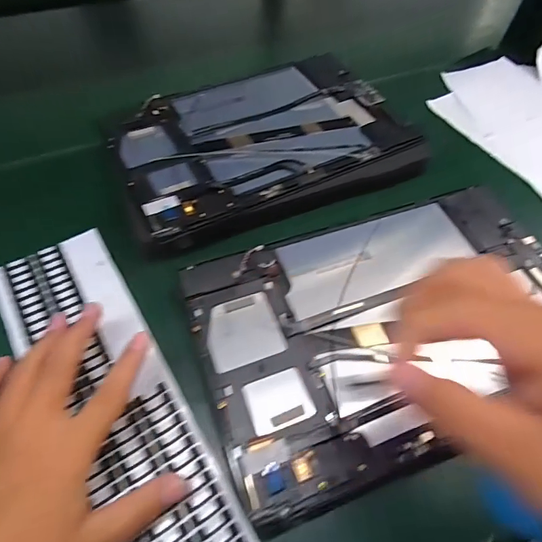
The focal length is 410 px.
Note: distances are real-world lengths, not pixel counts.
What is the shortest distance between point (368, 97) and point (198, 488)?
339 mm

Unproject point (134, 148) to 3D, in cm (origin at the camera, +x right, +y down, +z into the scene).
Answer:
(-11.0, -9.9, 32.7)

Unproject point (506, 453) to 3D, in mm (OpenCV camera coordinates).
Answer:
(70, 54, 127)

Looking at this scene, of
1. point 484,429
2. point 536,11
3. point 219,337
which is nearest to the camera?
point 484,429

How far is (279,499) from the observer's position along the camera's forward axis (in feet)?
0.652

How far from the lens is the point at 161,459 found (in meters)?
0.228

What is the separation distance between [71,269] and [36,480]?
14.5 centimetres

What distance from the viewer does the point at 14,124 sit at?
126.1 cm

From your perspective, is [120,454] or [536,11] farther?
[536,11]

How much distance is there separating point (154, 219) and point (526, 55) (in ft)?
1.467

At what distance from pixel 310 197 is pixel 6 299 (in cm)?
22.1

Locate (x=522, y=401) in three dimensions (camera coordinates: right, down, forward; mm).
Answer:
(76, 39, 127)

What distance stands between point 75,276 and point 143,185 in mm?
81

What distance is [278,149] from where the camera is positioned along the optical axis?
33.0 cm

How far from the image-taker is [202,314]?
0.249 metres

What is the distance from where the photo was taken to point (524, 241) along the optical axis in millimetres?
290

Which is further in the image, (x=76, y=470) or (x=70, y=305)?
(x=70, y=305)

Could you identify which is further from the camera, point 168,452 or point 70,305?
point 70,305

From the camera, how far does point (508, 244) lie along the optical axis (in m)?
0.289

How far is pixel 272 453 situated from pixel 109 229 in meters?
0.193

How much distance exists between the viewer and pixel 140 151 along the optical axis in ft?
1.064

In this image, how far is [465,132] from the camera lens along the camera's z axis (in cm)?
40.0

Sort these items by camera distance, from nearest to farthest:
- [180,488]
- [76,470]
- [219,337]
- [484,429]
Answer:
1. [484,429]
2. [76,470]
3. [180,488]
4. [219,337]
